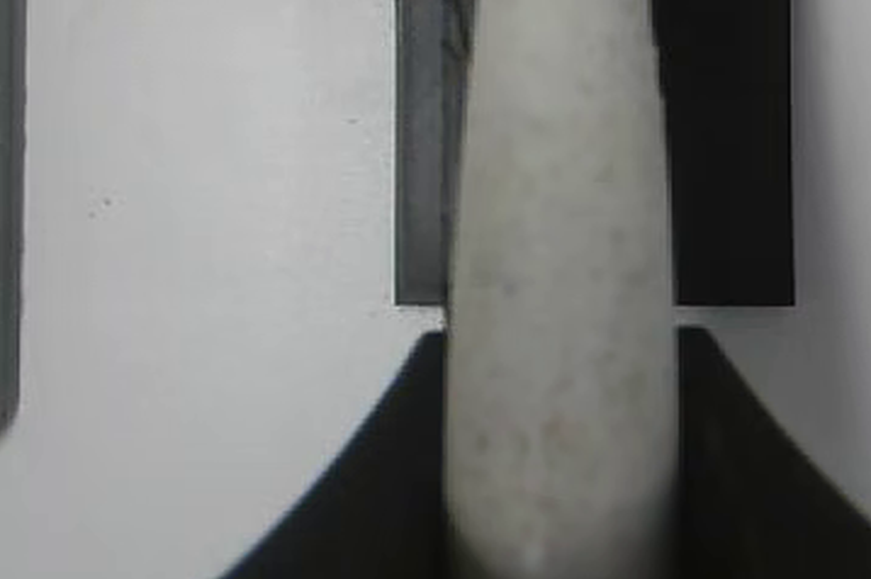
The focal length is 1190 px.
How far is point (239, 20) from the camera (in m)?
0.243
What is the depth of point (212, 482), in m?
0.238
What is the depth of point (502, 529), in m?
0.086
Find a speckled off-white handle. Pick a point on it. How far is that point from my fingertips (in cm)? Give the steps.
Where the fingertips would meet: pixel (567, 425), depth ≈ 12.1 cm
Speckled off-white handle: pixel (560, 426), depth ≈ 8.7 cm
Ahead = object depth − fingertip depth = 8.7 − 12.1 = -3.4 cm
Right of the fingertips ≈ 0.0 cm
Down from the fingertips ≈ -0.7 cm
Total distance = √(ahead² + right² + down²) = √((-3.4)² + 0.0² + (-0.7)²) = 3.5 cm
